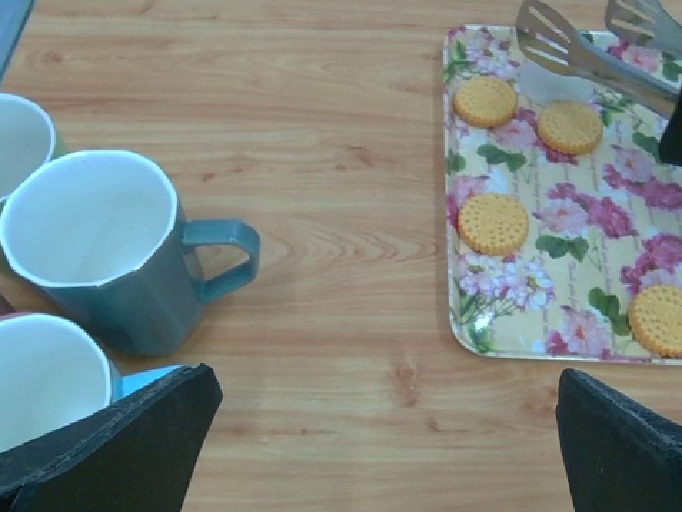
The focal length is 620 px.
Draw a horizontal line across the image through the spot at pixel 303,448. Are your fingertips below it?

no

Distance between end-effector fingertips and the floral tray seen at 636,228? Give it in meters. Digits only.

0.344

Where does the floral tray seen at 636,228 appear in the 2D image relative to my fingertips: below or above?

above

